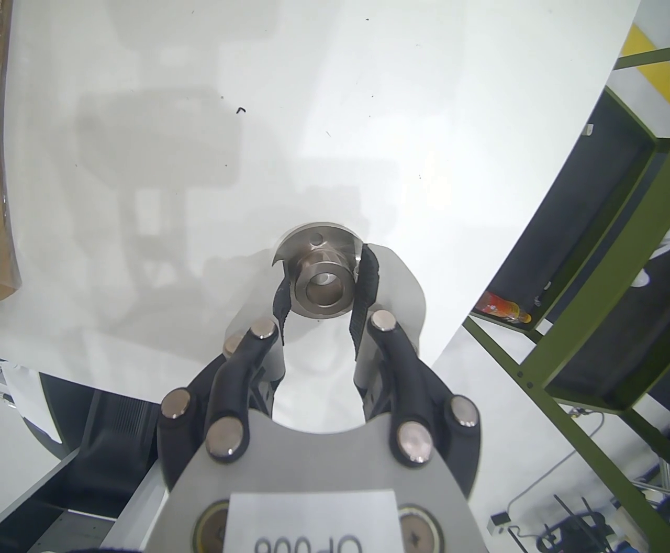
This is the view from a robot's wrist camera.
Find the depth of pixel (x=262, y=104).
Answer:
0.111 m.
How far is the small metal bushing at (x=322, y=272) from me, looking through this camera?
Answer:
0.118 m.
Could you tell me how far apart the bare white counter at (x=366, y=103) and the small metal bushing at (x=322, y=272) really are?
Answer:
0.081 m.
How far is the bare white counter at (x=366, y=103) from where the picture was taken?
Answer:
0.112 m.
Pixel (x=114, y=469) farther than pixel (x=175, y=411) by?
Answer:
0.464 m.
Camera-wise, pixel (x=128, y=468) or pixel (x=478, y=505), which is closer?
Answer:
Pixel (x=128, y=468).
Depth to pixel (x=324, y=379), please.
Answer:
0.180 m.
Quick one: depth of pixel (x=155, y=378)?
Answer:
0.172 m.
